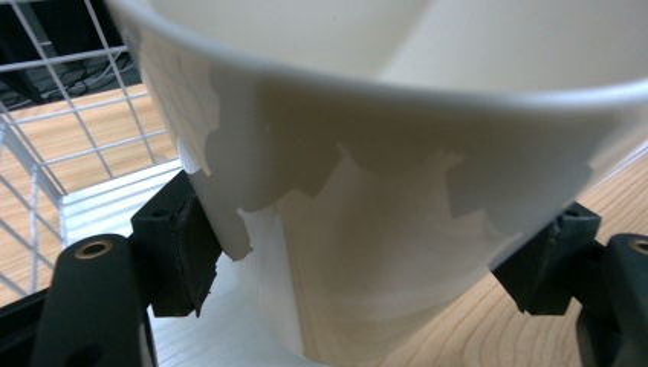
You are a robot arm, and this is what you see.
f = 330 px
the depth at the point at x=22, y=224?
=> approximately 7.4 inches
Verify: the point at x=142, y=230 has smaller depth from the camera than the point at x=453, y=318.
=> yes
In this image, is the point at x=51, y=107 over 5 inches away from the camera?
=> yes
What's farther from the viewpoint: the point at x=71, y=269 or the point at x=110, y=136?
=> the point at x=110, y=136
